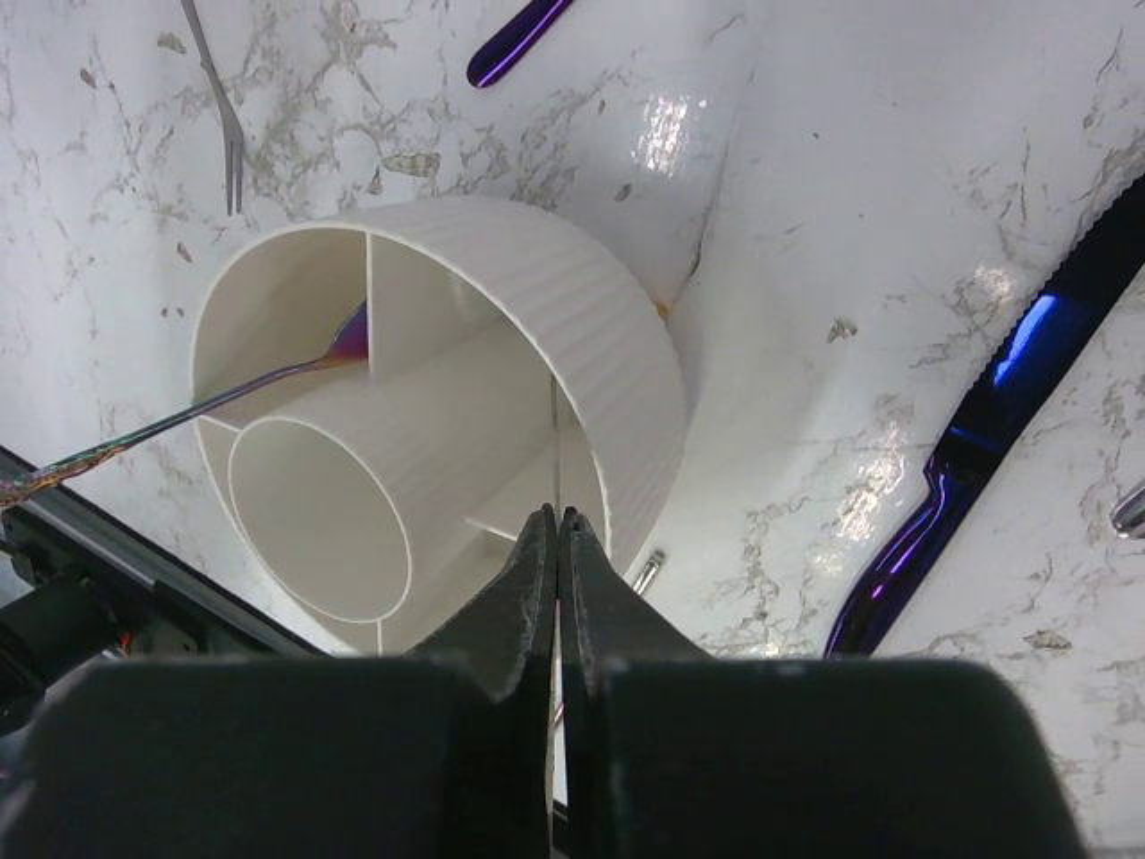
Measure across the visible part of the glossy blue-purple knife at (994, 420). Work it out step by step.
True span ≈ 1.9 cm
Edges: (964, 399), (1018, 437)
Span in the image = √((1018 - 964)² + (437 - 399)²) = 66 px
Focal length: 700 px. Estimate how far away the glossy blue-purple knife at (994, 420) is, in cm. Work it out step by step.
Distance = focal length × true span / span in the image = 700 × 1.9 / 66 = 20.2 cm
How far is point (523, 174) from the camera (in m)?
0.249
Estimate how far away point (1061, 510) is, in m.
0.216
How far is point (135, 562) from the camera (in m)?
0.477
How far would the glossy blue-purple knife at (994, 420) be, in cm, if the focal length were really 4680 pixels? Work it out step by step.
Distance = focal length × true span / span in the image = 4680 × 1.9 / 66 = 134.7 cm
